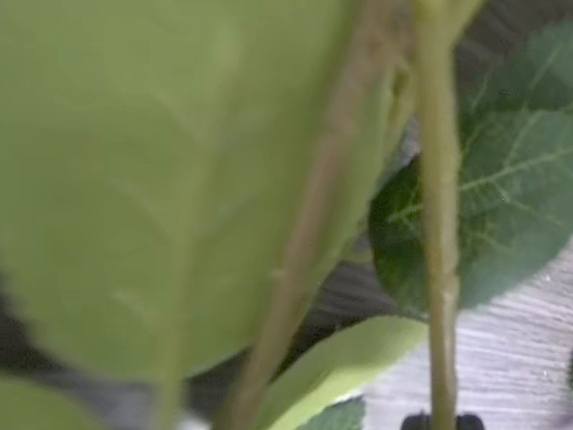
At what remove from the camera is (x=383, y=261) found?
0.294 ft

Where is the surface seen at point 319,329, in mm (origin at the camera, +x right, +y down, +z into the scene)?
(8, 22, 100)

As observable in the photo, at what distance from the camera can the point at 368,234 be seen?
9.2 centimetres

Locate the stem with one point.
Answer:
(441,211)

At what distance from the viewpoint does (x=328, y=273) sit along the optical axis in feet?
0.314

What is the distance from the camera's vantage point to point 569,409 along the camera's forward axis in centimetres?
13.5

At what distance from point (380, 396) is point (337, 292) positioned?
0.032 metres

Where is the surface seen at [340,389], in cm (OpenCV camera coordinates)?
(1.3, 3.5, 10.6)

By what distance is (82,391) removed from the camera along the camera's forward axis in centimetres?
9.4

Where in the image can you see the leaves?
(512,168)

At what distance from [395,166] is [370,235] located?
0.045 ft

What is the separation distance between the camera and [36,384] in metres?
0.091

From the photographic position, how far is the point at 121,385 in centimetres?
9.6

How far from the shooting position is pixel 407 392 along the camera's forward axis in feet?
0.374
